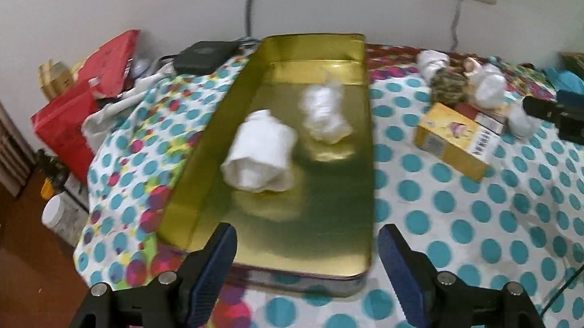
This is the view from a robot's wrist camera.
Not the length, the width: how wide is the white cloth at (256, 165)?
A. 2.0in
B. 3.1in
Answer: A.
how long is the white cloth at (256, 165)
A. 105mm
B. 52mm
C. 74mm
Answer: C.
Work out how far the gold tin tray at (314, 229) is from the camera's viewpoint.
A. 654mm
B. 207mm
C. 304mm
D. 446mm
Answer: B.
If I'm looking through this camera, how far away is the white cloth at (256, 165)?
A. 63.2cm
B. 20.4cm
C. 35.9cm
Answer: B.
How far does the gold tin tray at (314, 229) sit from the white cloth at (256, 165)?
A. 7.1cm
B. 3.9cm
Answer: A.
